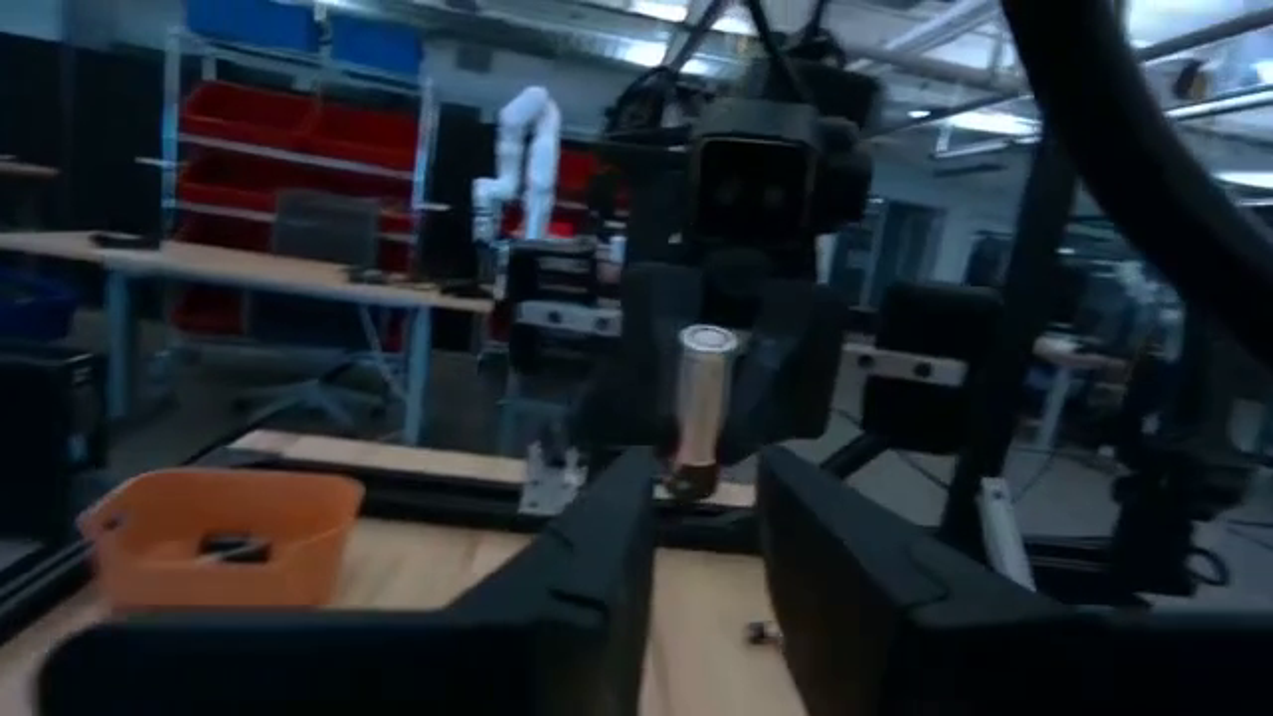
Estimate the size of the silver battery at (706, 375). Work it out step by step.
Actual span ≈ 3.8 cm
Edge pixels: (703, 465), (708, 324)
Span in the image = √((708 − 703)² + (465 − 324)²) = 141 px
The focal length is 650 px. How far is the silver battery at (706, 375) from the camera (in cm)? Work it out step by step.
Distance = focal length × actual span ÷ span in the image = 650 × 3.8 ÷ 141 = 17.5 cm
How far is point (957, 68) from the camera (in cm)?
454.4
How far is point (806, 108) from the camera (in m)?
0.240
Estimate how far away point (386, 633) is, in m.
0.034
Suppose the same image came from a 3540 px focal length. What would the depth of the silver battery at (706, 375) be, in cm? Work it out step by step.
Distance = focal length × actual span ÷ span in the image = 3540 × 3.8 ÷ 141 = 95.4 cm
